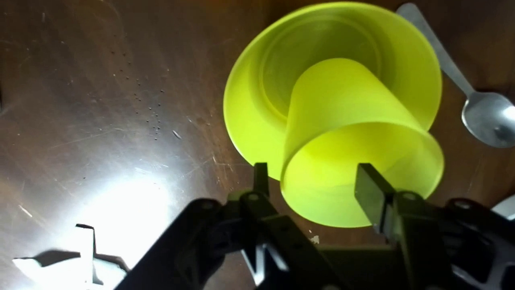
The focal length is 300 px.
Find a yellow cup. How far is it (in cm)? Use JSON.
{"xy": [388, 144], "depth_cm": 18.4}
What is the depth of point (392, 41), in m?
0.17
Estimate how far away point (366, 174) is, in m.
0.15
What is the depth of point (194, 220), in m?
0.11
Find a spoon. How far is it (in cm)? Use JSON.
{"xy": [489, 109], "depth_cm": 21.2}
